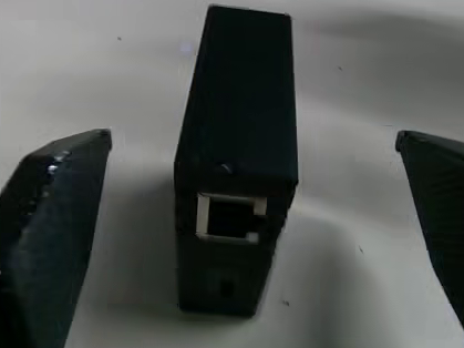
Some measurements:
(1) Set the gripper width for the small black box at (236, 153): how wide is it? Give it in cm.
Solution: 2.1
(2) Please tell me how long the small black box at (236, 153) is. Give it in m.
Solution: 0.071
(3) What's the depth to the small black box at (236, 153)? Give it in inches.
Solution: 2.9
